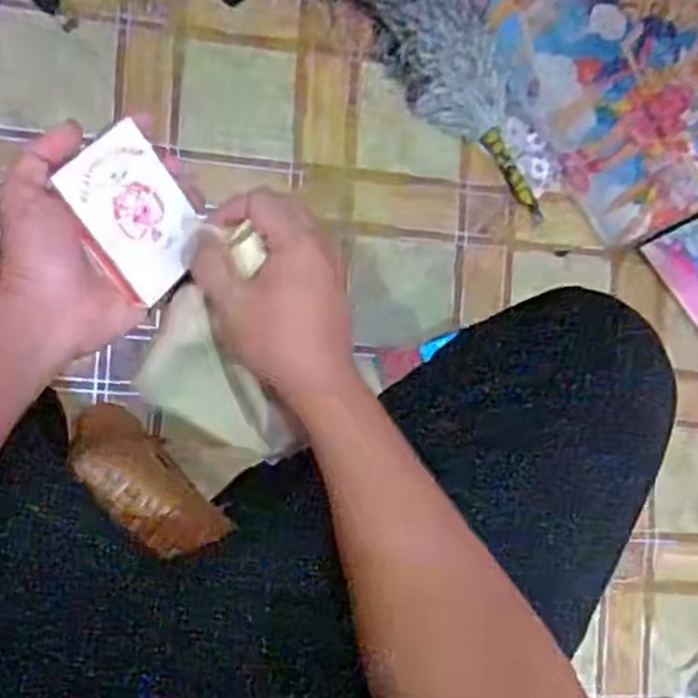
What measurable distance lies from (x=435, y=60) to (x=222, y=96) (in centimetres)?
28.6

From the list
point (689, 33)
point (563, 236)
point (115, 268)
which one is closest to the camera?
point (115, 268)

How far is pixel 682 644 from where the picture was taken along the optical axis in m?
1.146

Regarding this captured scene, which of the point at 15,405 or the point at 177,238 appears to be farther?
the point at 177,238

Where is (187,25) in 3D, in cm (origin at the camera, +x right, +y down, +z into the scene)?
(-21.8, -42.4, 105.0)

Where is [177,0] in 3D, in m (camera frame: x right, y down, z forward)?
(-0.230, -0.455, 1.049)

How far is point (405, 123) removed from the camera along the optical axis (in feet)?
3.630

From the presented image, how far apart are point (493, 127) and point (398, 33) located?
17.8 centimetres

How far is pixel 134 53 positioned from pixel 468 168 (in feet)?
1.554

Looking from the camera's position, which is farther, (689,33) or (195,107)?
(195,107)

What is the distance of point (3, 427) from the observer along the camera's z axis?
1.278ft

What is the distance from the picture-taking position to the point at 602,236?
1.161 meters

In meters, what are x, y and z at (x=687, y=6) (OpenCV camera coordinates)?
(0.355, -0.360, 0.911)

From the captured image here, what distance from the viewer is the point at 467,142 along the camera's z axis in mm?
1121

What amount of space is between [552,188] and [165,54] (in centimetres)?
56.2

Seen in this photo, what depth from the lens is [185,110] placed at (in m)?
1.043

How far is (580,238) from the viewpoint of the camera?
116.5 centimetres

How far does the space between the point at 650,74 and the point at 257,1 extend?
505 millimetres

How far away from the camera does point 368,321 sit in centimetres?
108.6

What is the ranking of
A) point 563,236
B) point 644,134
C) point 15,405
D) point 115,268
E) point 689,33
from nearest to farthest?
point 15,405 → point 115,268 → point 689,33 → point 644,134 → point 563,236

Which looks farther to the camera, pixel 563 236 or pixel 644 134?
pixel 563 236

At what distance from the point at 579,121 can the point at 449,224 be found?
0.207m

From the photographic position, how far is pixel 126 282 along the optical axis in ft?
1.456
